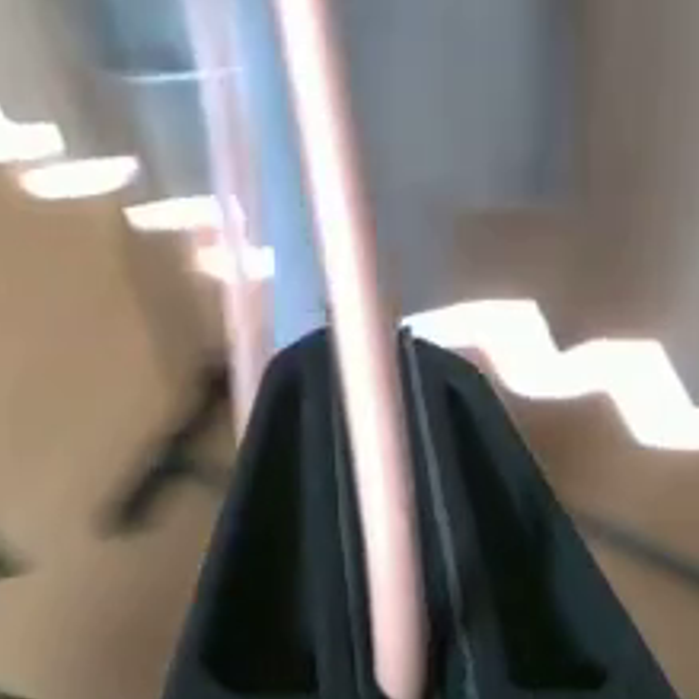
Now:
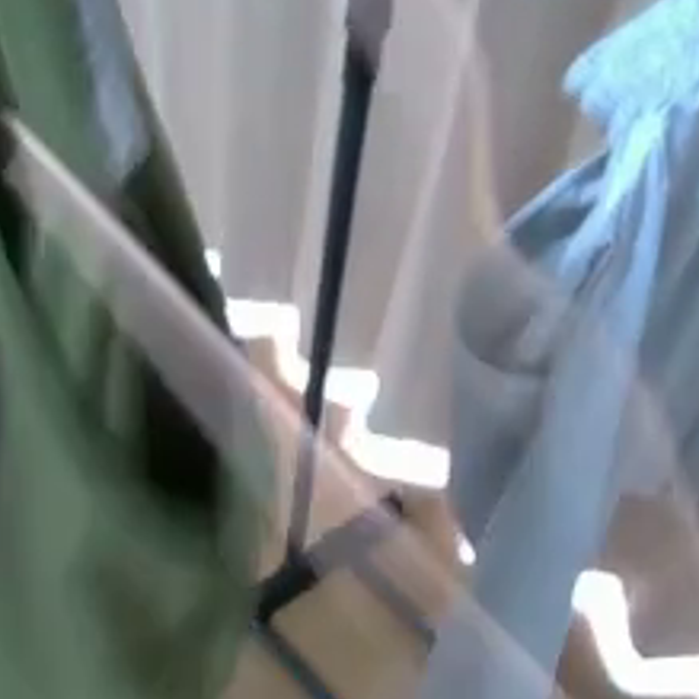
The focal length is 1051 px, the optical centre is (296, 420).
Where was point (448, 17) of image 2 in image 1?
out of view
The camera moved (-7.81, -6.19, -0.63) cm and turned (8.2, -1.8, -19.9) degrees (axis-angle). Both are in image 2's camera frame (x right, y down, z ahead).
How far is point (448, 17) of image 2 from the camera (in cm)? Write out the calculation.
Match in image 1: out of view, so can't triangulate
Depth ≈ 95.8 cm
